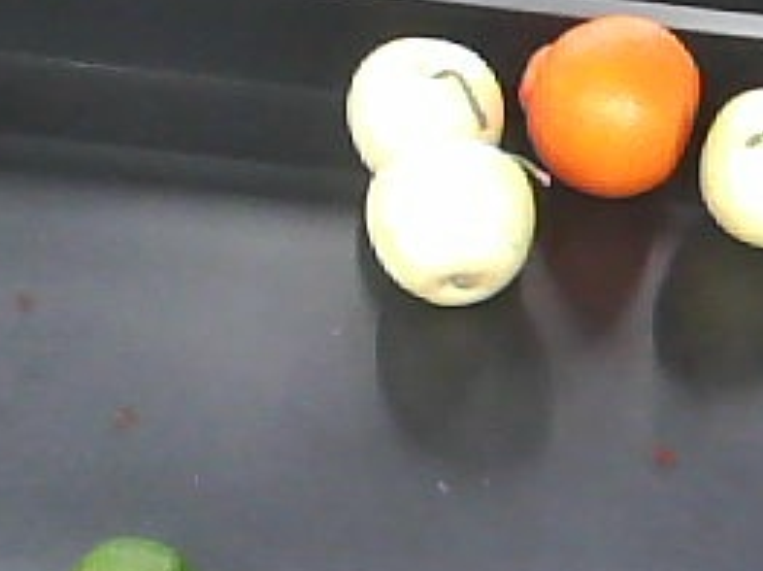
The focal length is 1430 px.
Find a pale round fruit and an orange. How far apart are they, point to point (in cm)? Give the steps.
Pale round fruit: at (452, 205), depth ~ 66.5 cm
Orange: at (613, 88), depth ~ 72.4 cm
Gap in the image plane ~ 10.2 cm
Depth gap = 72.4 - 66.5 = 5.9 cm
Total distance = sqrt(gap in the image plane**2 + depth gap**2) = sqrt(10.2**2 + 5.9**2) = 11.8 cm
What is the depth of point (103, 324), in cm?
67.8
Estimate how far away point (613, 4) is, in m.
0.80
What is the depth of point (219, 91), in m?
0.81
